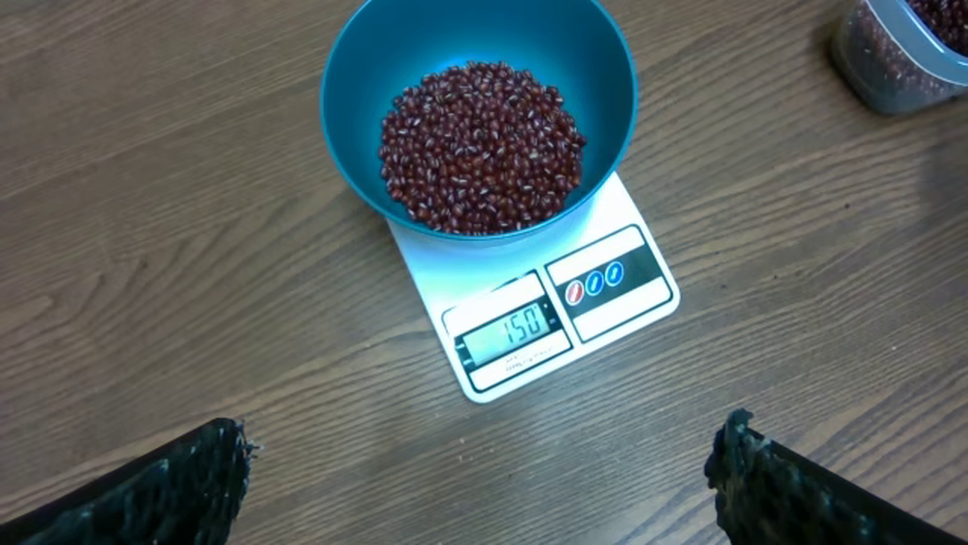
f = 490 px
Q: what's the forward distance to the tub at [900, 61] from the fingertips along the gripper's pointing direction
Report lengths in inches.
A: 10.4
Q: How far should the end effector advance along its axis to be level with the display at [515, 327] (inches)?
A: 7.7
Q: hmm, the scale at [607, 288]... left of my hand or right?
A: right
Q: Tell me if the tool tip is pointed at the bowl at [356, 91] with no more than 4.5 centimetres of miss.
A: No
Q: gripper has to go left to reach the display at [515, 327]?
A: No
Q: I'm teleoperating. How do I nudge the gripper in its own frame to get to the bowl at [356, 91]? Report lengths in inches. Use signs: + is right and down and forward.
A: -3.0, -1.6, 9.2
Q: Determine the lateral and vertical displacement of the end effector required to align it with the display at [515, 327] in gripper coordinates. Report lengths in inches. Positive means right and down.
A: 0.7, 3.8
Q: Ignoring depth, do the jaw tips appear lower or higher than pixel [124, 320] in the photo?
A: Lower
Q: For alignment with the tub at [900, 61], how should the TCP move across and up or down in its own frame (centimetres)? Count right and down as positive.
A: 26.1, -5.7
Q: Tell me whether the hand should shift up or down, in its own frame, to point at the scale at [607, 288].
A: down
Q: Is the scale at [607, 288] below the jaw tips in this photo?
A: No
